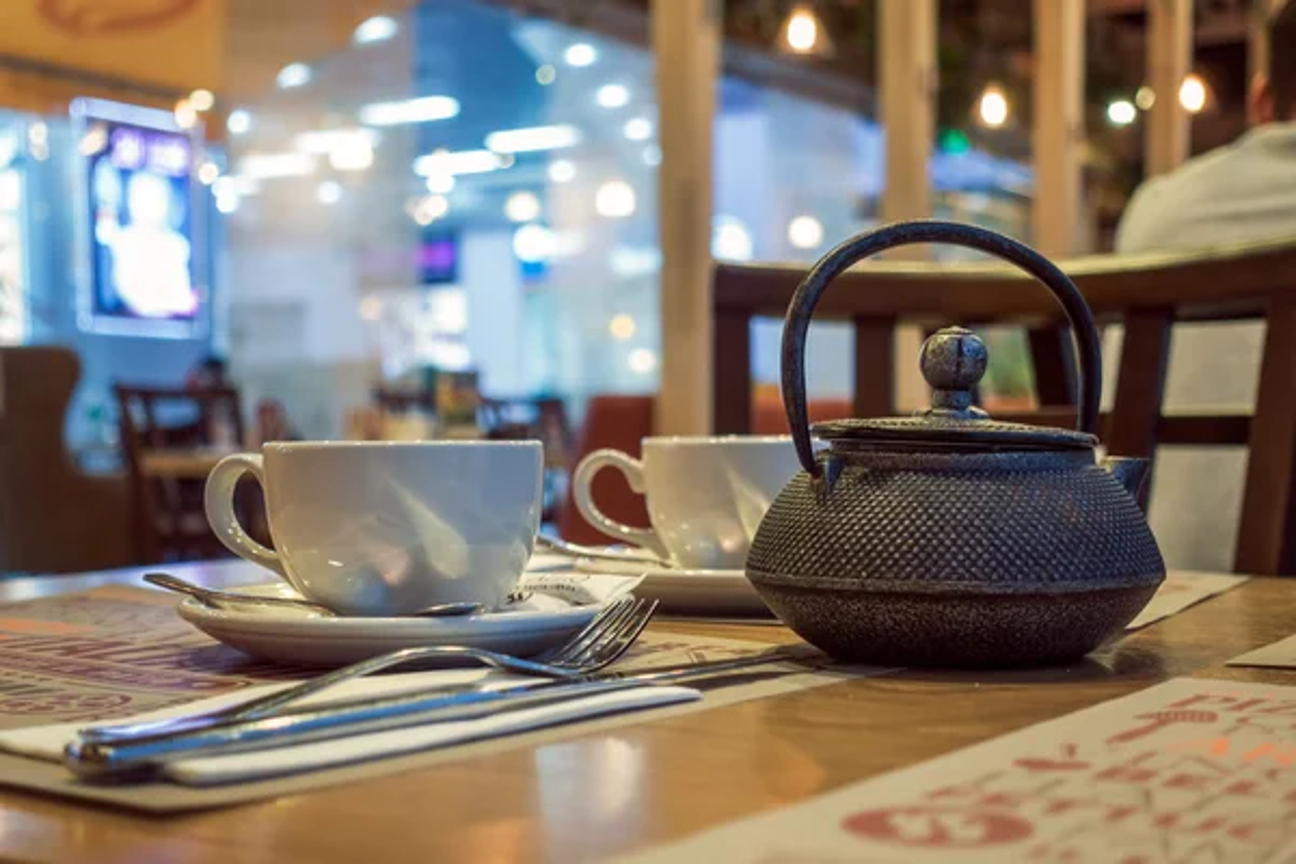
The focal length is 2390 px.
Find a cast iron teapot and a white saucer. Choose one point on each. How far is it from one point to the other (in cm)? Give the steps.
Cast iron teapot: pixel (951, 506), depth ≈ 79.3 cm
White saucer: pixel (381, 631), depth ≈ 78.8 cm
Offset in the image plane ≈ 19.3 cm
Depth offset = 79.3 - 78.8 = 0.5 cm
Total distance = √(offset in the image plane² + depth offset²) = √(19.3² + 0.5²) = 19.3 cm
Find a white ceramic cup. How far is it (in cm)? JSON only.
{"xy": [387, 519], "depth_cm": 82.4}
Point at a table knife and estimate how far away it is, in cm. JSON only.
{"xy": [381, 718], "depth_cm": 66.9}
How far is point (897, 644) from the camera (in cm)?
79.6
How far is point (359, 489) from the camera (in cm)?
82.1
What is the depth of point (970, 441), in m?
0.807
